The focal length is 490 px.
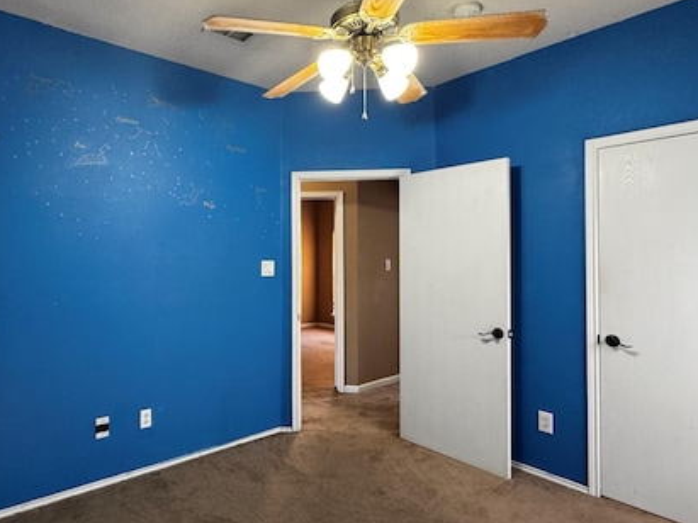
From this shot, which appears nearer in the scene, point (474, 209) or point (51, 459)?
point (51, 459)

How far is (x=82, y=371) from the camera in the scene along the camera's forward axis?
260 cm

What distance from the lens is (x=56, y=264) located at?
8.15 feet

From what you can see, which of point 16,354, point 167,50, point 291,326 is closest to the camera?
point 16,354

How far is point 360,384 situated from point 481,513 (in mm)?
2347

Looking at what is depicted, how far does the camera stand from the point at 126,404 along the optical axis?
9.17 ft

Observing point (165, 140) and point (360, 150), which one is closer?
point (165, 140)

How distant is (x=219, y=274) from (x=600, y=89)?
2503 millimetres

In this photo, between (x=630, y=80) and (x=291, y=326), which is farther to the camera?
(x=291, y=326)

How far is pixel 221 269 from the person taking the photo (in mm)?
3295

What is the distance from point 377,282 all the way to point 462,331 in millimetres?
1887

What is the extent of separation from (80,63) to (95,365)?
1713 millimetres

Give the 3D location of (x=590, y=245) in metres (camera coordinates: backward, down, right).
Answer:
(-2.97, -0.10, 1.31)

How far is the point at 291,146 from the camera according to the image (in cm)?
364

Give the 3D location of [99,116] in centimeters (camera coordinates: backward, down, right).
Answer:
(-263, -83, -143)

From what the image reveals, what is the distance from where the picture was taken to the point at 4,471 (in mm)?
2299

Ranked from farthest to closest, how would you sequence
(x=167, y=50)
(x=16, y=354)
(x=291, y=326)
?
1. (x=291, y=326)
2. (x=167, y=50)
3. (x=16, y=354)

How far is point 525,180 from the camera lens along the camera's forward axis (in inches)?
129

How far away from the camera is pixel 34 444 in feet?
7.91

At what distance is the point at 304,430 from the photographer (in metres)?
3.77

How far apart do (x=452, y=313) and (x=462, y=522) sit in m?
1.26

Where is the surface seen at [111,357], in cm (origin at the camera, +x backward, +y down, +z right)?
(-272, 56, -140)

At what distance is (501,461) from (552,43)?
250cm
